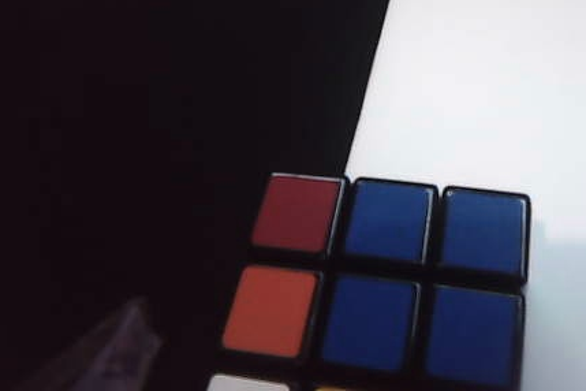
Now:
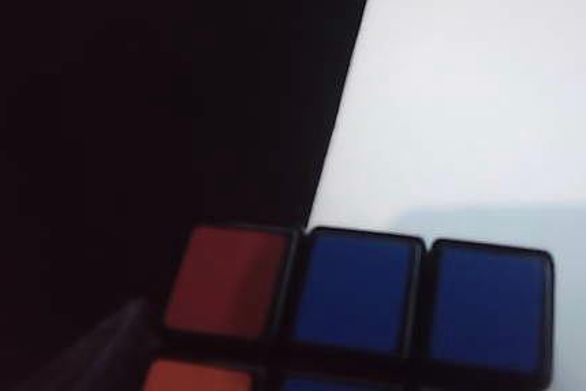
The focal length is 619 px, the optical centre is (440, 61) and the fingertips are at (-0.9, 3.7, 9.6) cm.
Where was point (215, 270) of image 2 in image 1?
[286, 205]
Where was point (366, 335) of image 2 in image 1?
[396, 249]
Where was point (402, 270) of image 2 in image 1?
[421, 206]
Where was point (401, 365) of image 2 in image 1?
[422, 269]
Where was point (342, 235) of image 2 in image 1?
[377, 183]
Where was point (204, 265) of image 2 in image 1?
[278, 202]
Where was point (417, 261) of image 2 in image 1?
[432, 200]
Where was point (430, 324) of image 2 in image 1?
[442, 242]
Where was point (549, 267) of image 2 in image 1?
[527, 205]
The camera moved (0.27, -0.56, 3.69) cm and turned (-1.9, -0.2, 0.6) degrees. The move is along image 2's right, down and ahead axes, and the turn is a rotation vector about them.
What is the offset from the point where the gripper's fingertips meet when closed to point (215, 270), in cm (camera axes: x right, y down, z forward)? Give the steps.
Same point in image 1: (286, 205)
Lens distortion: small
With the camera's turn undone = (286, 205) rotated by (1.9, 0.2, -0.6) degrees = (291, 185)
Parallax in y = 185 − 270 = -85 px
Pixels from centre = 185 − 61 = 124 px
Depth = (focal length × move down − pixels from centre × move ahead) ÷ parallax = (619 × (-0.56) − 124 × 3.69) ÷ (-85) = (-346.64 − 457.56) ÷ (-85) = -804.2 ÷ (-85) = 9.5 cm
Right of the camera = (x − centre x) × depth ÷ focal length = (215 − 440) × 9.5 ÷ 619 = -3.5 cm
Down from the camera = (y − centre y) × depth ÷ focal length = (270 − 61) × 9.5 ÷ 619 = 3.2 cm
Offset = (right, down, depth) − fingertips = (-3.5, 3.2, 9.5) − (-0.9, 3.7, 9.6) = (-2.6, -0.5, -0.1) cm
Would closing now pinch that exact spot? maybe
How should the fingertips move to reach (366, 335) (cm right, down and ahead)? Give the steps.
Same point in image 1: (396, 249)
Lens distortion: small
With the camera's turn undone = (396, 249) rotated by (1.9, 0.2, -0.6) degrees = (400, 227)
Parallax in y = 227 − 335 = -108 px
Pixels from centre = 227 − 61 = 166 px
Depth = (focal length × move down − pixels from centre × move ahead) ÷ parallax = (619 × (-0.56) − 166 × 3.69) ÷ (-108) = (-346.64 − 612.54) ÷ (-108) = -959.18 ÷ (-108) = 8.9 cm
Right of the camera = (x − centre x) × depth ÷ focal length = (366 − 440) × 8.9 ÷ 619 = -1.1 cm
Down from the camera = (y − centre y) × depth ÷ focal length = (335 − 61) × 8.9 ÷ 619 = 3.9 cm
Offset = (right, down, depth) − fingertips = (-1.1, 3.9, 8.9) − (-0.9, 3.7, 9.6) = (-0.2, 0.2, -0.7) cm
Would closing now pinch that exact spot? yes
